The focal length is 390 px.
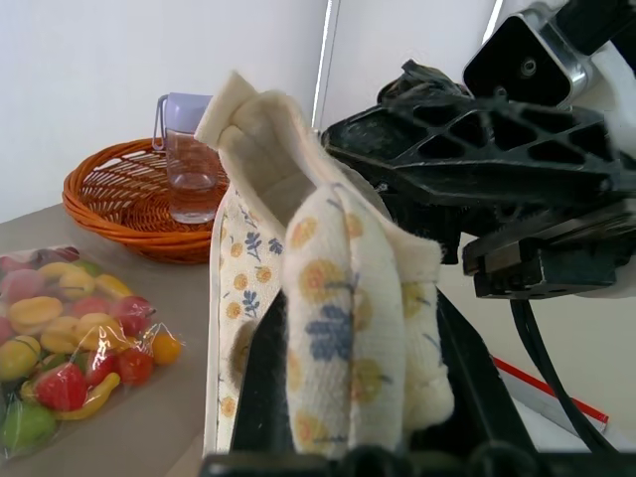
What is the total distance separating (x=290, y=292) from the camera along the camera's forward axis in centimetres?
6.2

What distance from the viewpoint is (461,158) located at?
0.271ft

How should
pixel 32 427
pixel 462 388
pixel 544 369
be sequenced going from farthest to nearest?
pixel 32 427
pixel 544 369
pixel 462 388

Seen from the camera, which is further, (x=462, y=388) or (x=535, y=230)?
(x=535, y=230)

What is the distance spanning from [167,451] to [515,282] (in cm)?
24.1

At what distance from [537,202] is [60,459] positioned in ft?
0.96

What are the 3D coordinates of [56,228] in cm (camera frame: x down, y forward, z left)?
(-1.2, 43.1, 29.0)

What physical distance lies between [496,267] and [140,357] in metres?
0.26

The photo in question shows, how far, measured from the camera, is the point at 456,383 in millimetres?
66

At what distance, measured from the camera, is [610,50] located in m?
0.12

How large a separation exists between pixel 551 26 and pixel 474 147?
70 mm

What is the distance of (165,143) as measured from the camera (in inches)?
16.57

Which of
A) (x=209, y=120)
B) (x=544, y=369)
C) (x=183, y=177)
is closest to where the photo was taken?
(x=209, y=120)

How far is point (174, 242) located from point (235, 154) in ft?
0.95

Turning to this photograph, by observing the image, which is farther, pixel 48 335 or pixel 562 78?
pixel 48 335

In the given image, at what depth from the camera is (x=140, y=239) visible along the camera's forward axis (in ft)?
1.16

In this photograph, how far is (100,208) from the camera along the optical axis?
43.8 cm

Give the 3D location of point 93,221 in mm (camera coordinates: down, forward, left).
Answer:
(-16, 358, 206)

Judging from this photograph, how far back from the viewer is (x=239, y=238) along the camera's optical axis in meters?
0.13

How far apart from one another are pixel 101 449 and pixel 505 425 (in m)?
0.27

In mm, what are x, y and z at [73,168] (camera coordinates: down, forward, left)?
(-80, 441, 278)

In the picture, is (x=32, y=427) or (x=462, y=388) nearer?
(x=462, y=388)

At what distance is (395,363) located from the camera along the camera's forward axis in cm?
6.1
